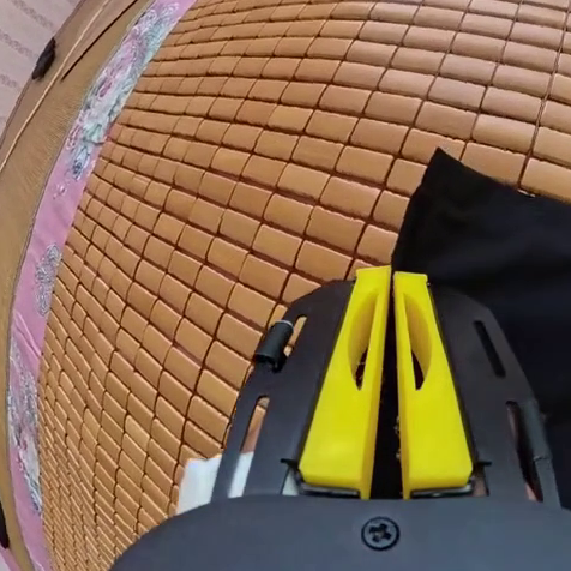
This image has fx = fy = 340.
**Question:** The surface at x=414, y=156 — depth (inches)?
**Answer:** 8.1

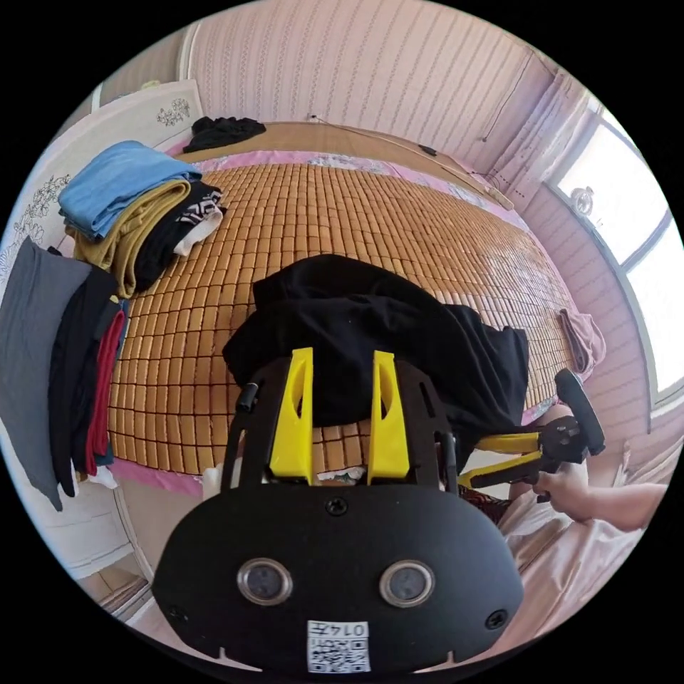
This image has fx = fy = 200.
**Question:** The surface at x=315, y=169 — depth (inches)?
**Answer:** 22.0

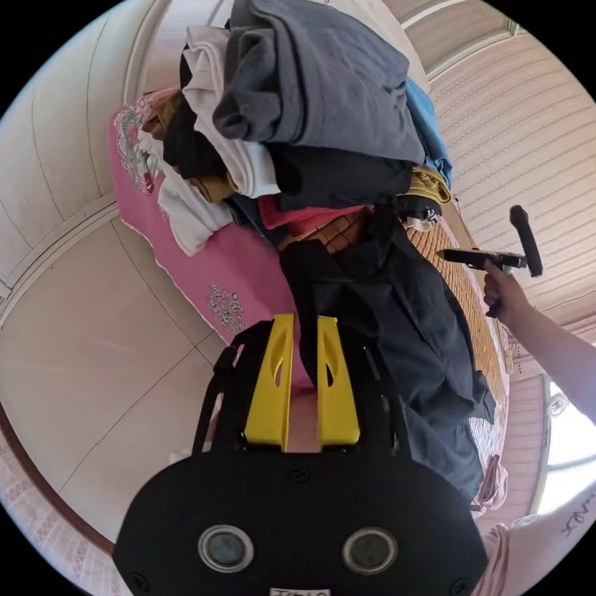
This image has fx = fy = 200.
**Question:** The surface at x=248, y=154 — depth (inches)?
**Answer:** 4.9

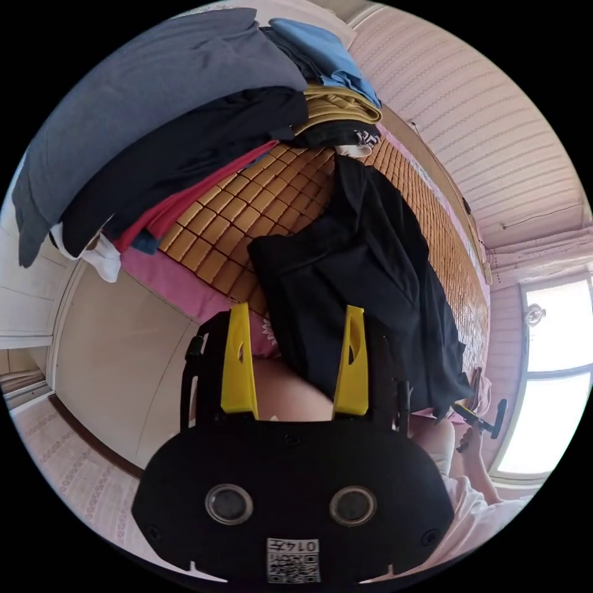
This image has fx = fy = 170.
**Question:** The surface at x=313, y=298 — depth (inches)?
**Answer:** 8.3

